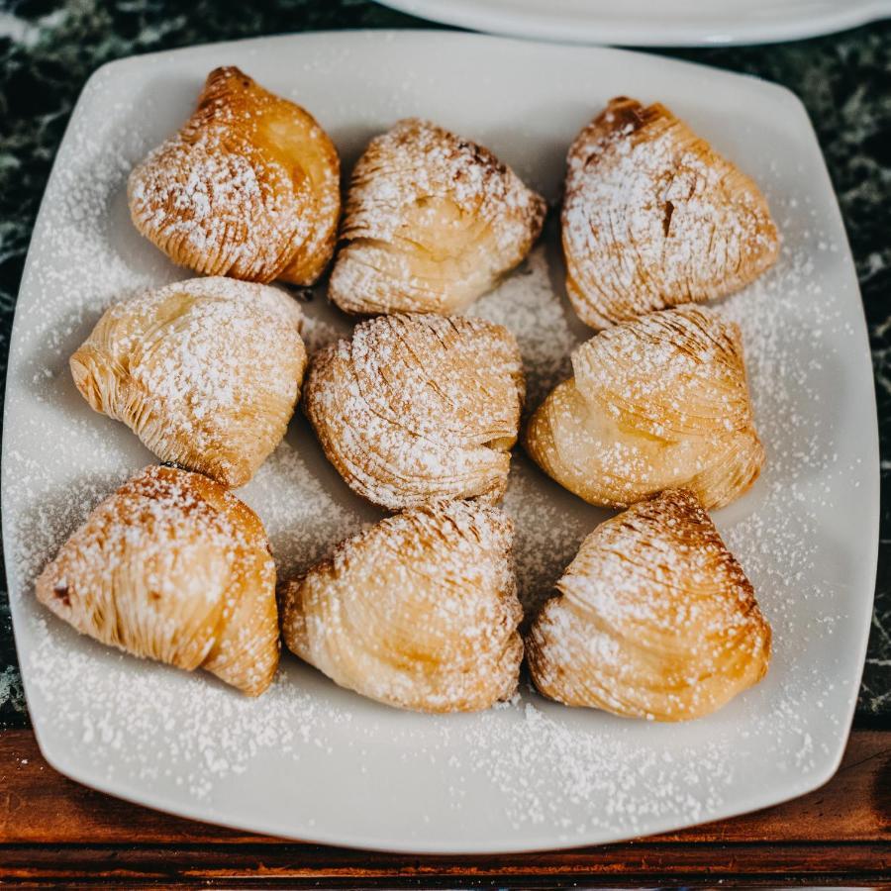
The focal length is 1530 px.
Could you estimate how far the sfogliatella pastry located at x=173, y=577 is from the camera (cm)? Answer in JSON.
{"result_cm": 43}
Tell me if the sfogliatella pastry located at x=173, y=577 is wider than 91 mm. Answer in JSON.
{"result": false}
